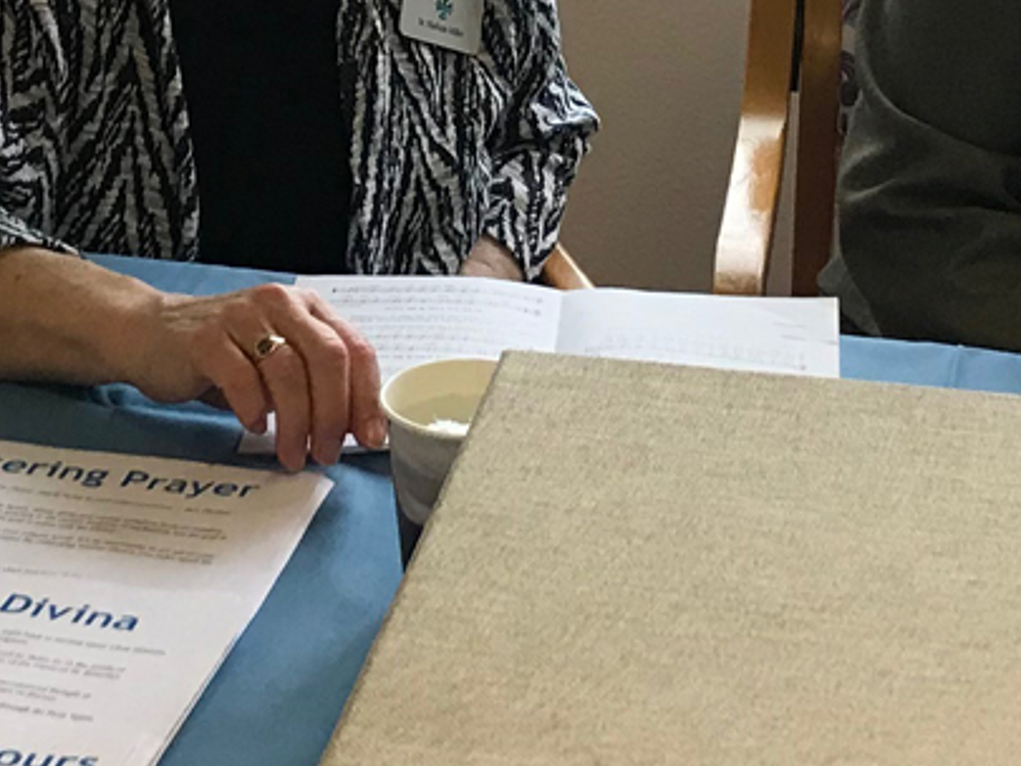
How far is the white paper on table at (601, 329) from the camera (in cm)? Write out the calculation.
Endpoints: (336, 315), (837, 315)
Real size ≈ 28.3 cm
Size in the image = 837 - 336 = 501 px
Focal length ≈ 2570 px
Distance from the camera = focal length * real size / size in the image = 2570 * 28.3 / 501 = 145.2 cm
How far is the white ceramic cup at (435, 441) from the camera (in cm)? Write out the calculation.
Endpoints: (494, 361), (405, 562)
Real size ≈ 10.3 cm
Size in the image = sqrt((494 - 405)^2 + (562 - 361)^2) = 220 px
Distance from the camera = focal length * real size / size in the image = 2570 * 10.3 / 220 = 120.3 cm
